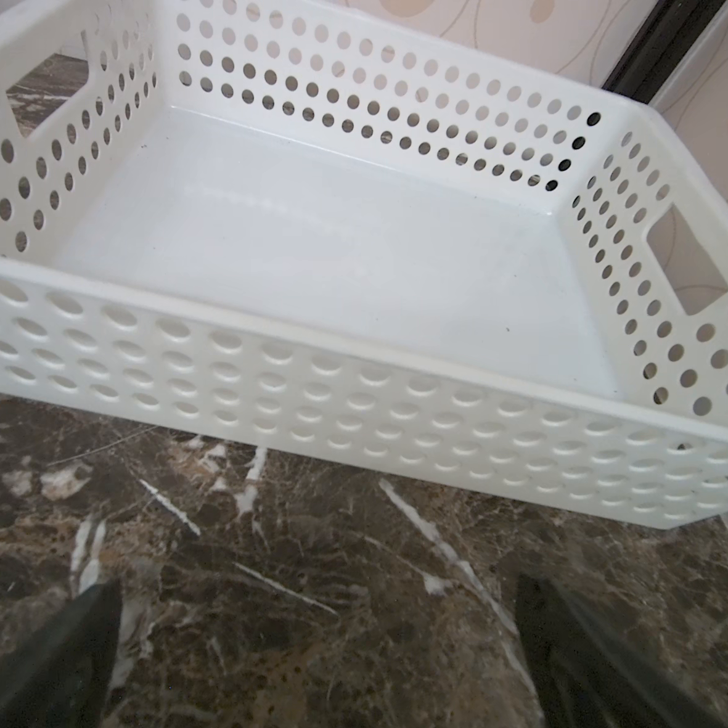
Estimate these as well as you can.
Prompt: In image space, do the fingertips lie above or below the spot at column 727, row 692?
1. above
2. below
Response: 1. above

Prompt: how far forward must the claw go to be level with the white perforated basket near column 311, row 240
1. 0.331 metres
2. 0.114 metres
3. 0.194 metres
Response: 3. 0.194 metres

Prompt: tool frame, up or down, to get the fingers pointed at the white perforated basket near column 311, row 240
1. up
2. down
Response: 1. up

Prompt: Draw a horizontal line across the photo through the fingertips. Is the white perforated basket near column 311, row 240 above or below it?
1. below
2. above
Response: 2. above

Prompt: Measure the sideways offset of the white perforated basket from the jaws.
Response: left by 0.007 metres

